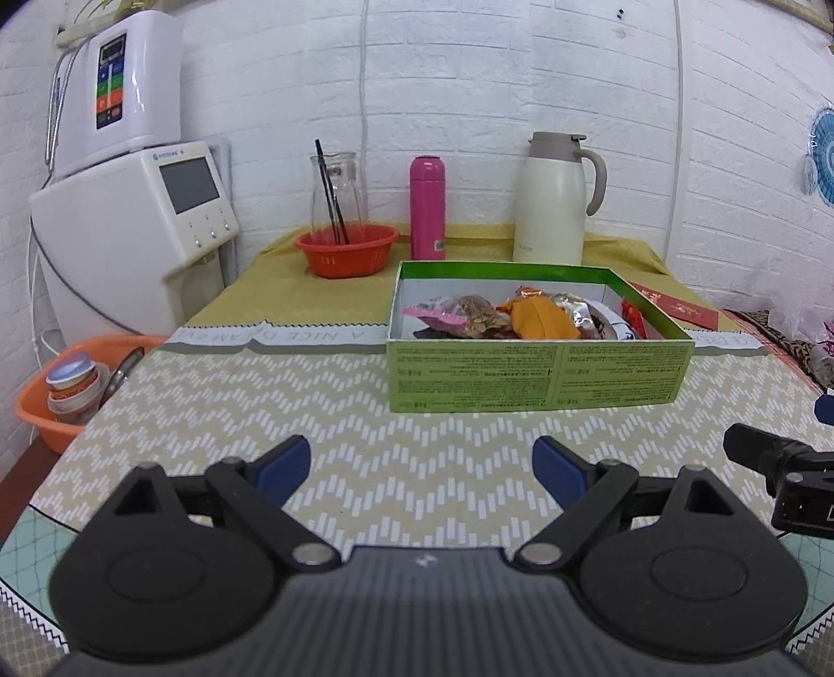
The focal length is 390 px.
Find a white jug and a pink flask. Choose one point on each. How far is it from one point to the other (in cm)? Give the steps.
White jug: pixel (551, 196), depth ≈ 62.3 cm
Pink flask: pixel (427, 167), depth ≈ 63.3 cm
Gap across the image ≈ 22.5 cm
Depth gap = 63.3 - 62.3 = 1.0 cm
Total distance = √(gap across the image² + depth gap²) = √(22.5² + 1.0²) = 22.5 cm
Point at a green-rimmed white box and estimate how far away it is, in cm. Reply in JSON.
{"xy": [432, 374], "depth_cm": 31.3}
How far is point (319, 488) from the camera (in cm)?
25.5
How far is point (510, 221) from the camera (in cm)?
76.2
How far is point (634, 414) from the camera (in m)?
0.324
